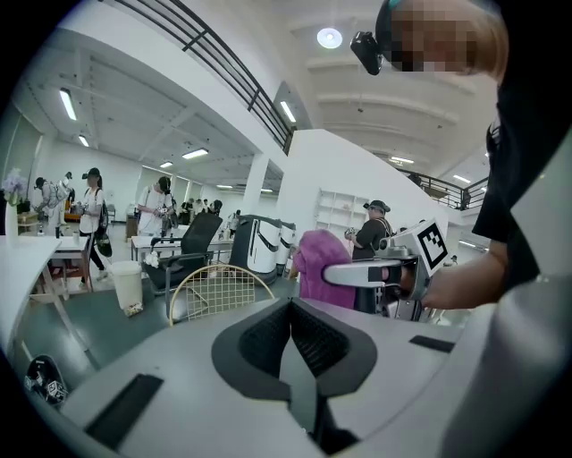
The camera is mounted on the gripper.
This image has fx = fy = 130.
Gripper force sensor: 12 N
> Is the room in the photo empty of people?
No, several people are standing around the room.
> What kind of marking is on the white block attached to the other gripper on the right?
It has a black and white square marker pattern, like a printed fiducial tag.
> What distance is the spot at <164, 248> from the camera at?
approximately 1.4 metres
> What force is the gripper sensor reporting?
The gripper force sensor is reporting 12 N.
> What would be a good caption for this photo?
A wide-angle gripper view of a busy white workspace, with people standing around tables and a purple object near a second gripper.
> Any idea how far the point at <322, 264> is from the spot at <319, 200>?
approximately 2.8 metres
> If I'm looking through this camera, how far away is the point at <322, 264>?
approximately 0.2 metres
